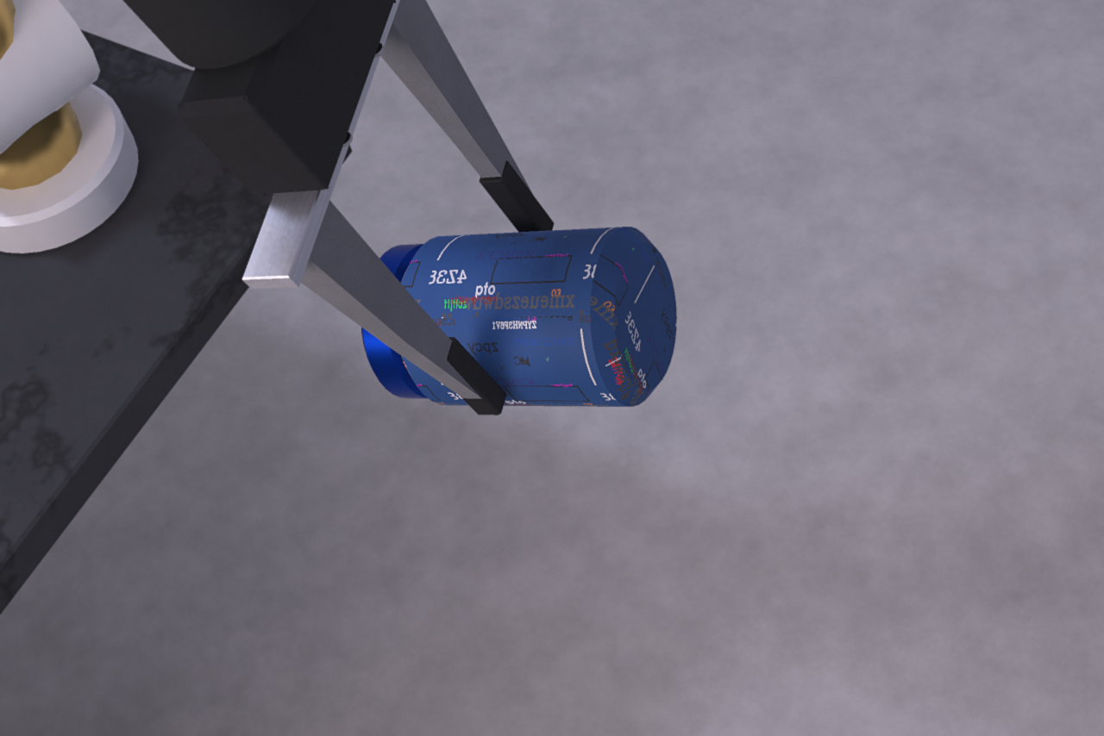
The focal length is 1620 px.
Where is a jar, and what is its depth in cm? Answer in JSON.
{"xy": [541, 314], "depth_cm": 55.7}
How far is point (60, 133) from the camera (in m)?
0.985
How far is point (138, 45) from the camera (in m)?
2.099
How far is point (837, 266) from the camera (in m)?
1.778
